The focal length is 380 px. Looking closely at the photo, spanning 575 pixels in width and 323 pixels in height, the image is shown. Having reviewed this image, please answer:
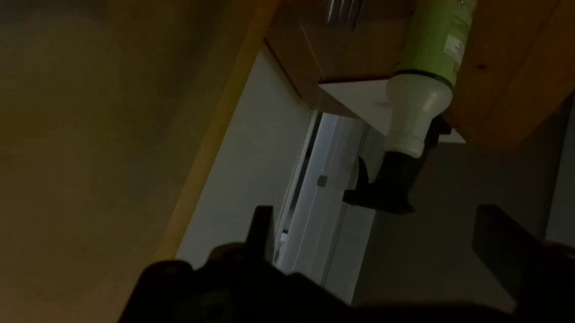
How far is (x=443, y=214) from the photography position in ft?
6.093

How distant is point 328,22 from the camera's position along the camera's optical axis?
1.725 feet

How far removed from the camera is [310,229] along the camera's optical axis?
1.601 meters

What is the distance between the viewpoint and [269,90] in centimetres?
74.8

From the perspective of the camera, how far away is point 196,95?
386 mm

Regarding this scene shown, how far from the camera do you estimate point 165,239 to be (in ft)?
1.348

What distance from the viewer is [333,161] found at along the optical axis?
64.96 inches

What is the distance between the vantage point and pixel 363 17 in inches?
19.30

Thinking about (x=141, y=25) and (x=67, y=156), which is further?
(x=141, y=25)

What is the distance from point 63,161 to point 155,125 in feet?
0.291

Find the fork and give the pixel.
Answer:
(348, 2)

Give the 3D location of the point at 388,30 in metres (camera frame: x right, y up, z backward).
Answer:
(0.136, 0.175, -0.500)

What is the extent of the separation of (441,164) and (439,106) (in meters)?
1.697

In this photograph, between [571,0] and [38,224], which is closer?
[38,224]

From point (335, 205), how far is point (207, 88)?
1392 millimetres

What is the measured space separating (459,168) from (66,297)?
75.03 inches

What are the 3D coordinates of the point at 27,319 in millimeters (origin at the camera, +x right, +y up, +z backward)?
(-191, -116, -284)

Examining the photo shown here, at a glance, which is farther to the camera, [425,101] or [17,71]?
[425,101]
